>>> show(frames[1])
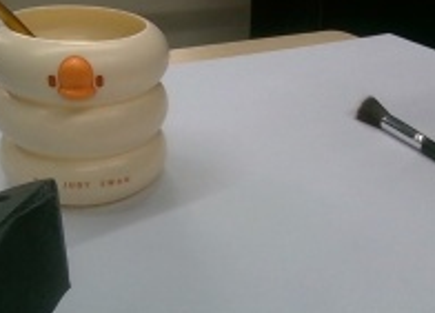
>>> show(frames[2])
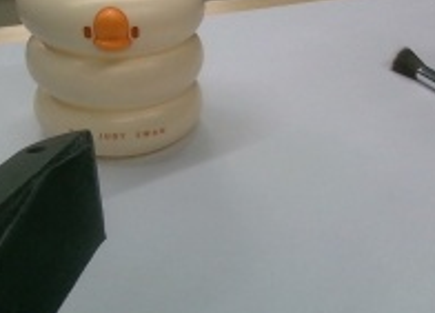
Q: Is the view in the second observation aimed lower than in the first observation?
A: yes
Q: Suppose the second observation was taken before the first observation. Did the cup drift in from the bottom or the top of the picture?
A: the top
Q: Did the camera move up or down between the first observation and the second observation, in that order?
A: down
